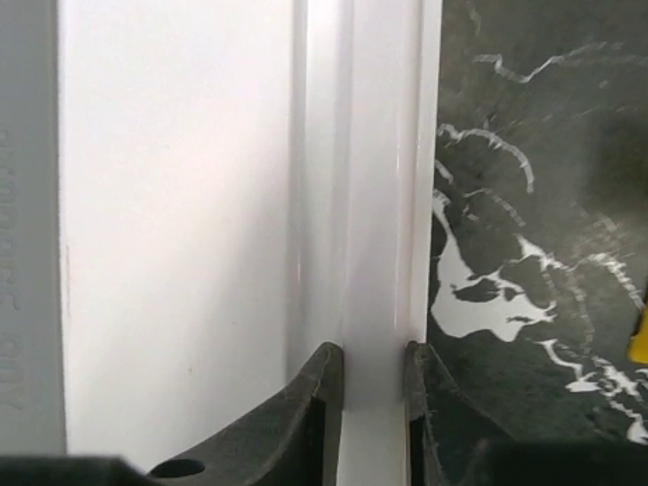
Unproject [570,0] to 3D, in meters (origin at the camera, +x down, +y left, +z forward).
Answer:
(-0.072, -0.073, 0.176)

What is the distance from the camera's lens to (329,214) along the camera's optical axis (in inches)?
6.85

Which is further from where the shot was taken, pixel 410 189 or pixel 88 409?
pixel 88 409

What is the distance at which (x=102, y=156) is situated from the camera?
0.605 ft

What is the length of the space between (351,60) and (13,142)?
0.099 metres

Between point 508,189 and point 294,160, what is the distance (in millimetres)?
67

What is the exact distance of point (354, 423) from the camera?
172 mm

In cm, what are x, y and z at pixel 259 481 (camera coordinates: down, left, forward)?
(2.5, 0.7, 6.5)

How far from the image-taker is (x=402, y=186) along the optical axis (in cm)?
16.9

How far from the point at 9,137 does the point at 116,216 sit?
1.45 inches

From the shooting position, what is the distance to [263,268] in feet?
0.593

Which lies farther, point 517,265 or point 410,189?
point 517,265

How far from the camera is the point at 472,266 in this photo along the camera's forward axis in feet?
0.630

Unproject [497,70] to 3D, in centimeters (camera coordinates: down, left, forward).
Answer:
(-5.2, -5.3, 18.2)

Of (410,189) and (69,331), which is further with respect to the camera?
(69,331)

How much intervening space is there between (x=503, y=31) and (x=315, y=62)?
0.057 meters

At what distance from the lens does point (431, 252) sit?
0.193 meters

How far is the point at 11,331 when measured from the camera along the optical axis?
19.3 centimetres

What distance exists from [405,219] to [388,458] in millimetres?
70

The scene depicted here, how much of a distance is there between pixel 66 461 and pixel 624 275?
7.43 inches

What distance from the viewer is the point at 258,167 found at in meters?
0.178
